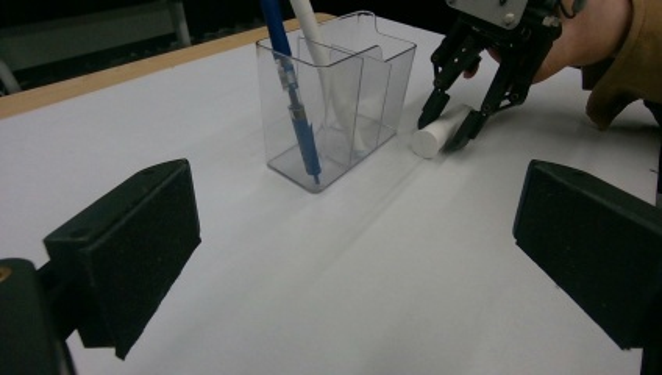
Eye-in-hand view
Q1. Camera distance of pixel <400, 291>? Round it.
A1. 20 cm.

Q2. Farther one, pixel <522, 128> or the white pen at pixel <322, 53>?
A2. Pixel <522, 128>.

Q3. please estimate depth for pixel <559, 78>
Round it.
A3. 46 cm.

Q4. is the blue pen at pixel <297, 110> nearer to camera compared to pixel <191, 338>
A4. No.

